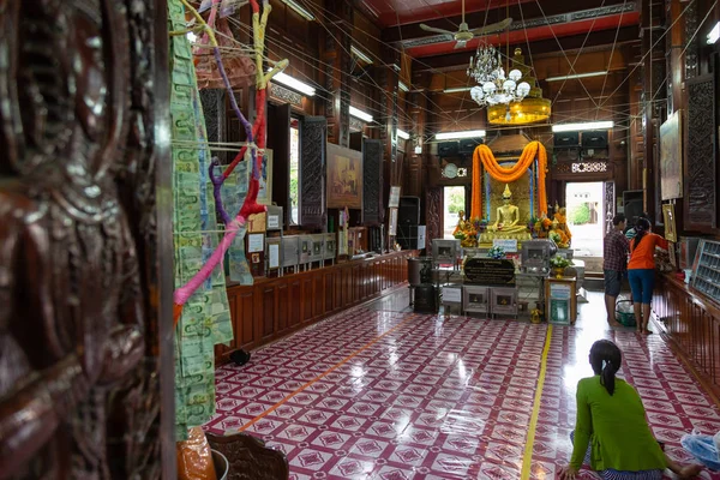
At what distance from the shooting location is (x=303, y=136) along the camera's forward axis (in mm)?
7492

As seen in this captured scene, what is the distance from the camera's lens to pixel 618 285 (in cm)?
664

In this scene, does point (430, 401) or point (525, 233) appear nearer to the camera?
point (430, 401)

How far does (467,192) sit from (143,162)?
12.7 meters

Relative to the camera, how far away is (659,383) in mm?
4336

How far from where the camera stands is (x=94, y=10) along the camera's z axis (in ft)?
2.13

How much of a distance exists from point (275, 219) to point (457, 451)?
12.5 ft

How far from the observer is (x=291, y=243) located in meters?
6.41

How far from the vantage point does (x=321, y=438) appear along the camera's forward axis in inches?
128

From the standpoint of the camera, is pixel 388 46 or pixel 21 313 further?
pixel 388 46

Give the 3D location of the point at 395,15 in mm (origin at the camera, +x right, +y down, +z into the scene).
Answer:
(736, -4676, 10172)

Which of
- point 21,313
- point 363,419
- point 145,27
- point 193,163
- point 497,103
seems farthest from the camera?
point 497,103

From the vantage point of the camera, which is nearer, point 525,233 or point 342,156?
point 342,156

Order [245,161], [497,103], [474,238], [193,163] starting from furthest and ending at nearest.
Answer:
[474,238] > [497,103] > [245,161] > [193,163]

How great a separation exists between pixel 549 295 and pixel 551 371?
242 cm

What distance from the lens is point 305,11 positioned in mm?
7836

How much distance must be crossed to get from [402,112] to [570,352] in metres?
8.41

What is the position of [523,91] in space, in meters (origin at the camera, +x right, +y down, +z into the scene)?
(2.60, -2.35, 7.78)

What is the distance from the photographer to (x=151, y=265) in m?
0.76

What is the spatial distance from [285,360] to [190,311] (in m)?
3.63

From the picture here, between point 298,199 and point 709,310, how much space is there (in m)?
5.39

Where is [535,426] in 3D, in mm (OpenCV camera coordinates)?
(1230, 1306, 3426)

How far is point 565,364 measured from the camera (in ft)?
16.1
